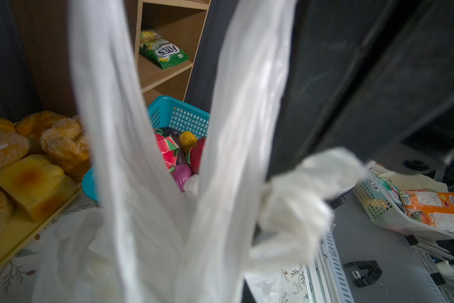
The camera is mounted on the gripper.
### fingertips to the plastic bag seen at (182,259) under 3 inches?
Yes.

